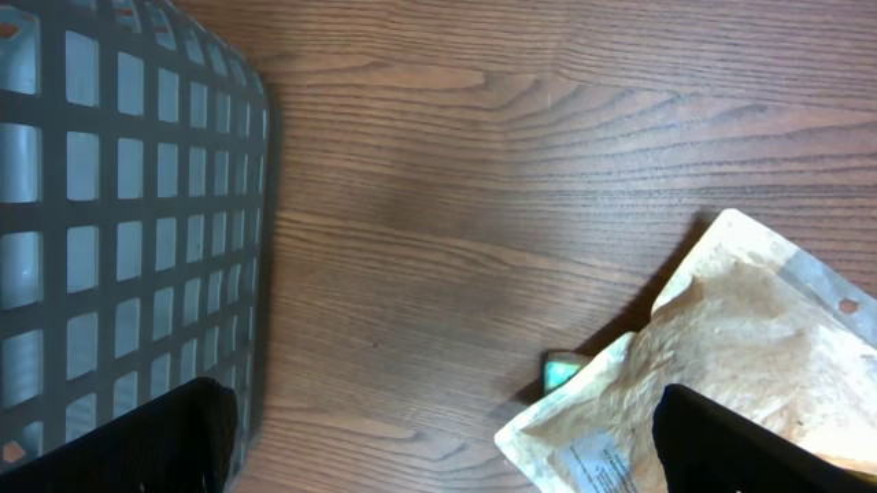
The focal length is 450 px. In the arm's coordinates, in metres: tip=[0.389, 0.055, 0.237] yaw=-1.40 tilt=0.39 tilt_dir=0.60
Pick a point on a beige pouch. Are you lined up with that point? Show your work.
Beige pouch: pixel (759, 336)
Going straight down, the gripper lands at: (494, 261)
Error right in the image ≈ 0.146 m
Error up in the image ≈ -0.026 m
Image right, in the arm's axes = (cos(yaw), sin(yaw)) = (cos(-1.40), sin(-1.40)) = (0.170, -0.985)
Image up, in the arm's axes = (-sin(yaw), cos(yaw)) = (0.985, 0.170)
Move = error right * image right + error up * image up = 0.146 * (0.170, -0.985) + (-0.026) * (0.985, 0.170) = (-0.001, -0.148) m
Target = tip + move = (0.389, 0.055) + (-0.001, -0.148) = (0.388, -0.093) m
Length of the move = sqrt((-0.001)^2 + (-0.148)^2) = 0.148 m
Lined up (within 0.02 m)? 0.148 >= 0.02, so no
